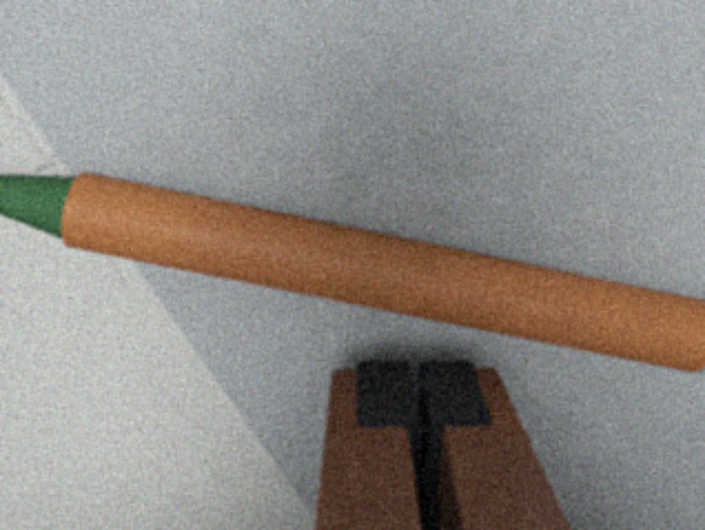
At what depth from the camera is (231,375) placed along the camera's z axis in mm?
123

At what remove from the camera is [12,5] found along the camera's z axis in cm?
10.2

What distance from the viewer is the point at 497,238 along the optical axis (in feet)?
0.373

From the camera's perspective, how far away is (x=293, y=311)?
0.119 metres

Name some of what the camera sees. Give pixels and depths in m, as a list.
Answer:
- marker (386, 271): 0.104 m

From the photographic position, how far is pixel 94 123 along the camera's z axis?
0.108 meters
